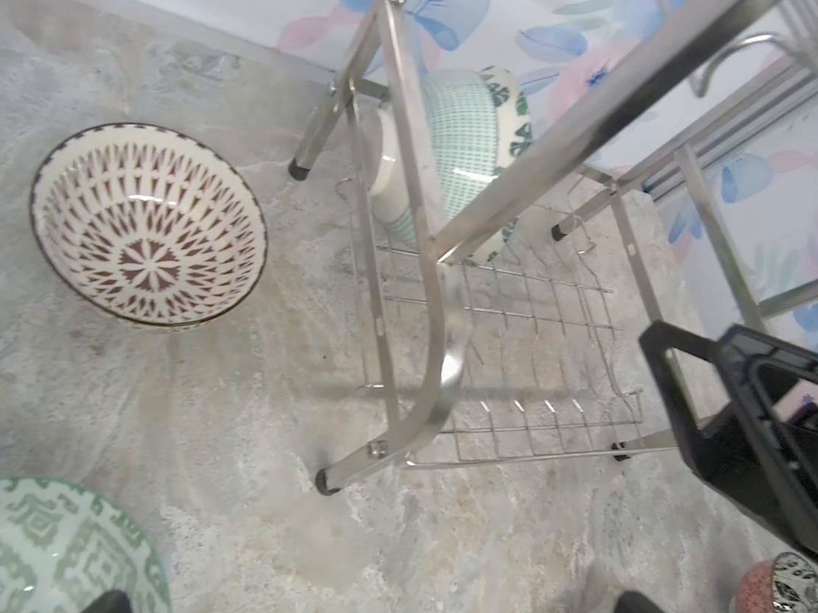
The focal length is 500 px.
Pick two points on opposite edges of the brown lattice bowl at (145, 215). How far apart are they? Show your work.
True size ≈ 10.4 cm
Opposite edges: (95, 304), (202, 144)
Apparent size = √((202 − 95)² + (304 − 144)²) = 192 px
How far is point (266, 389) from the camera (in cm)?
32.0
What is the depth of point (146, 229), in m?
0.301
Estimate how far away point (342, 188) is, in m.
0.418
